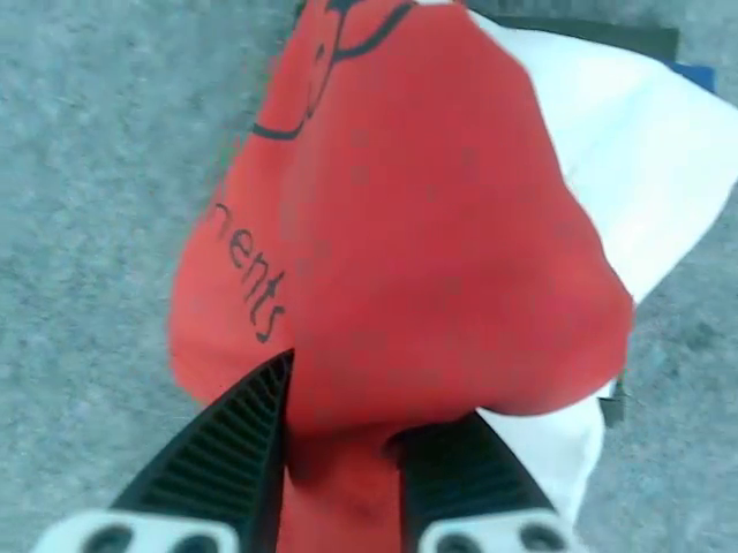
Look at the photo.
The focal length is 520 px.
[request] Does the camera see the spot at (213, 66) from a shorter distance than the spot at (39, 523)? Write 1 for yes and 0 for no.
[reply] 1
[request] Is the spot at (641, 409) nearer than 0.54m to the camera or not? Write 1 for yes and 0 for no.
[reply] 1
[request] Give the 3D distance separating the spot at (121, 264) and the spot at (641, 409). No need to be exact.
[reply] 0.25m
[request] which one closer to camera, the spot at (121, 264) or the spot at (491, 515)?
[reply] the spot at (491, 515)
[request] What is the distance between the spot at (39, 523) and the spot at (39, 339), measured point to point? No need to be exact.
[reply] 0.10m
[request] Are the camera and the spot at (39, 339) more than 0.4m apart? Write 1 for yes and 0 for no.
[reply] 0
[request] Estimate the distance from the camera to the spot at (640, 414). No need to be exact.
[reply] 0.24m
